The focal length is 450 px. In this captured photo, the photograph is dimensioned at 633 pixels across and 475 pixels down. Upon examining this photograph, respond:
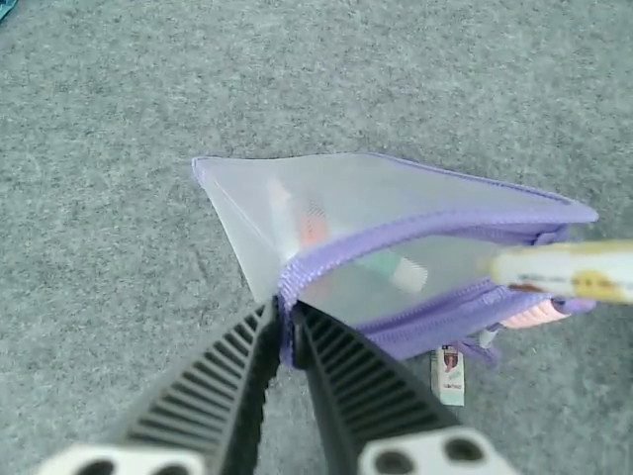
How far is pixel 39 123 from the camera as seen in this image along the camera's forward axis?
0.33m

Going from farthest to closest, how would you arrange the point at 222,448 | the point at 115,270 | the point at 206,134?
the point at 206,134, the point at 115,270, the point at 222,448

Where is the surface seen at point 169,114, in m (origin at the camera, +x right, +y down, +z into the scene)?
(-0.110, -0.094, 0.342)

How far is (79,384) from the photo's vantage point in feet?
0.92

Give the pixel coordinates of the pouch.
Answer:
(326, 209)

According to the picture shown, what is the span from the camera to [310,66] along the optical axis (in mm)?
365

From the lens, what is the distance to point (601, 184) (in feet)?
1.16

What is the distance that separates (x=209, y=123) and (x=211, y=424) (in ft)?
0.96

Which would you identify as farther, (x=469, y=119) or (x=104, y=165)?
(x=469, y=119)

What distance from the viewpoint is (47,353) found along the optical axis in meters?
0.28

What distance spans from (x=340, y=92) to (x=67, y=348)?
0.884 ft

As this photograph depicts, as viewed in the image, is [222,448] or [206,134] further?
[206,134]

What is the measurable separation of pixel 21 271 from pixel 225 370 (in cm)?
26.8

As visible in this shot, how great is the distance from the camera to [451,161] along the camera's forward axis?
1.143 feet

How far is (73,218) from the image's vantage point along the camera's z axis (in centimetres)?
31.2

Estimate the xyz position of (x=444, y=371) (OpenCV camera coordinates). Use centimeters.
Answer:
(8.3, 8.5, 28.5)

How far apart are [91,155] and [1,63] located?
11.1cm

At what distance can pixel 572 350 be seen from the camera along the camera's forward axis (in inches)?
12.25
